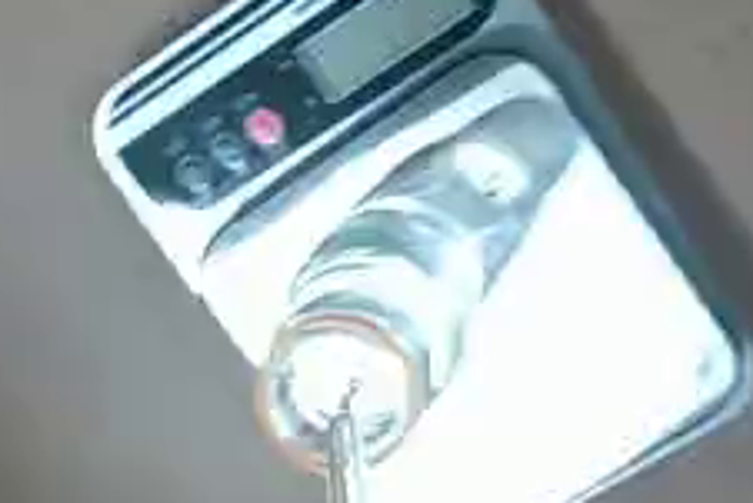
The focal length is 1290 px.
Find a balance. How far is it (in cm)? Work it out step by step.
Location: (374, 158)
Edge pixels: (241, 351), (615, 120)
Apparent size = sqrt((615 - 241)^2 + (351 - 120)^2) = 440 px
Real size ≈ 14.7 cm
Distance = focal length * real size / apparent size = 1290 * 14.7 / 440 = 43.1 cm
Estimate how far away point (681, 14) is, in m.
0.42
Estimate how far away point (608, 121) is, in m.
0.42
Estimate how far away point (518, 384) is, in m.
0.42
